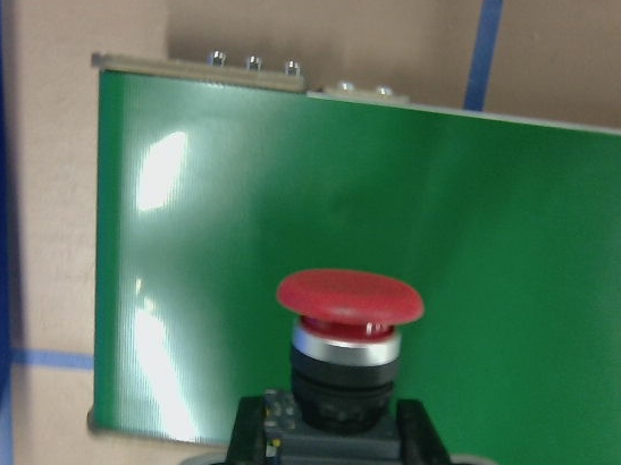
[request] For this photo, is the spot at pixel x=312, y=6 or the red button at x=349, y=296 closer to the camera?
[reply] The red button at x=349, y=296 sits closer.
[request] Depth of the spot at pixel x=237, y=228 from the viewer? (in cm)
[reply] The camera is 20.9 centimetres from the spot at pixel x=237, y=228.
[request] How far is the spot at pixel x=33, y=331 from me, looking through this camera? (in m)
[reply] 0.291 metres.
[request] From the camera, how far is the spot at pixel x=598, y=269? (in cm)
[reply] I'd say 21.8 centimetres.
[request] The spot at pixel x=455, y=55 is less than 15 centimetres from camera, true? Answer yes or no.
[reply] no
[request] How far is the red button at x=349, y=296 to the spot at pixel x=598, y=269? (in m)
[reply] Just about 0.137 metres.
